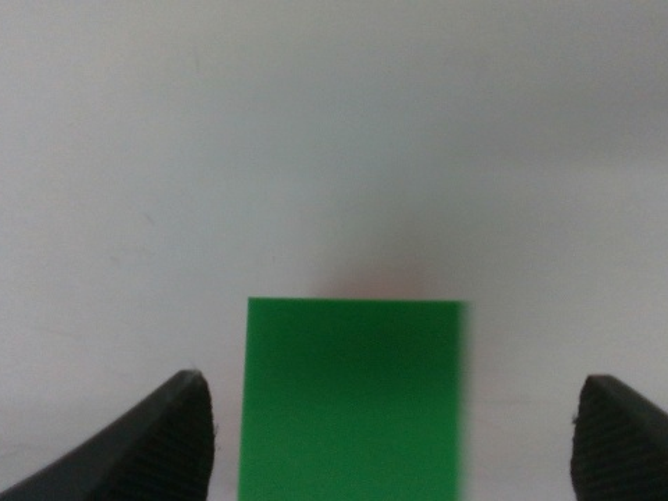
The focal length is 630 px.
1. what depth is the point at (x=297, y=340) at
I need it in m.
Approx. 0.144 m
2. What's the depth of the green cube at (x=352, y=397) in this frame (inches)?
Approx. 5.6 in
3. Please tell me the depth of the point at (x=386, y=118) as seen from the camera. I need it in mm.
Approx. 255 mm
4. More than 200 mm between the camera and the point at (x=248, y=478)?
No
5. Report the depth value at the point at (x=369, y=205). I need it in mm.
Approx. 247 mm
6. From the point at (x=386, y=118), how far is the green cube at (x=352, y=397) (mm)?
Approx. 144 mm
